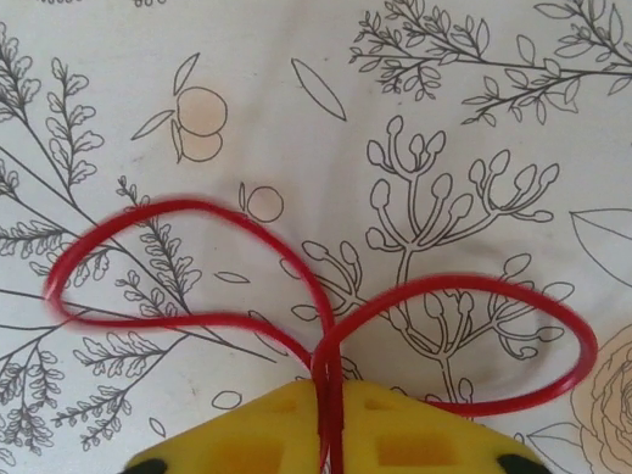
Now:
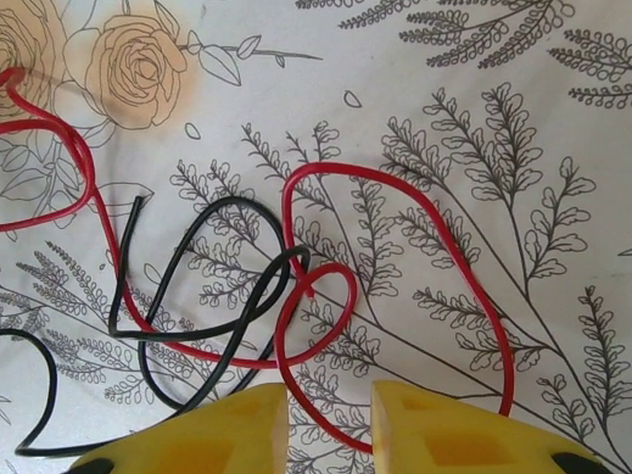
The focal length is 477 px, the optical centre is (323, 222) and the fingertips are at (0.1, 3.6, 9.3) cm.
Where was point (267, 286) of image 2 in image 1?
out of view
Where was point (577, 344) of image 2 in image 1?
[133, 236]
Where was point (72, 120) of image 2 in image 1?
out of view
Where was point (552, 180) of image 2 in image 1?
[50, 85]
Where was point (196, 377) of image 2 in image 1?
out of view
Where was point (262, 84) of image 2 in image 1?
out of view
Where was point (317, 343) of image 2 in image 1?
out of view
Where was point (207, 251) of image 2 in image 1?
out of view
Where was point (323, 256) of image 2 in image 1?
out of view
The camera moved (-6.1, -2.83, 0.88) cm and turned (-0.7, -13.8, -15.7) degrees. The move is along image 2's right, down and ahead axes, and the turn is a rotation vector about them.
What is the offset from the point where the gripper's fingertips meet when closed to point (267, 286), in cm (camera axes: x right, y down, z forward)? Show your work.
Same point in image 1: out of view, so can't triangulate
Depth ≈ 10.7 cm
Right of the camera = (x - centre x) * depth / focal length = (267 - 323) * 10.7 / 477 = -1.3 cm
Down from the camera = (y - centre y) * depth / focal length = (286 - 222) * 10.7 / 477 = 1.4 cm
From the fingertips = (right, down, depth) - fingertips = (-1.3, 1.4, 10.7) - (0.1, 3.6, 9.3) = (-1.4, -2.2, 1.4) cm
Between the fingers? no
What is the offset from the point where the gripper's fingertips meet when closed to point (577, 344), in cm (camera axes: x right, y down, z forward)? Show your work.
Same point in image 1: (133, 236)
Lens distortion: small
Corrected for the turn = (133, 236) rotated by (0.7, 13.8, 15.7) degrees = (259, 196)
Disparity in x = 259 - 577 = -318 px
Pixels from centre = 259 - 323 = -64 px
Depth = (focal length * move right - pixels from centre * move ahead) / disparity = (477 * (-6.1) - (-64) * 0.88) / (-318) = (-2909.7 - (-56.32)) / (-318) = -2853.38 / (-318) = 9.0 cm
Right of the camera = (x - centre x) * depth / focal length = (577 - 323) * 9.0 / 477 = 4.8 cm
Down from the camera = (y - centre y) * depth / focal length = (344 - 222) * 9.0 / 477 = 2.3 cm
From the fingertips = (right, down, depth) - fingertips = (4.8, 2.3, 9.0) - (0.1, 3.6, 9.3) = (4.7, -1.3, -0.3) cm
Between the fingers? maybe
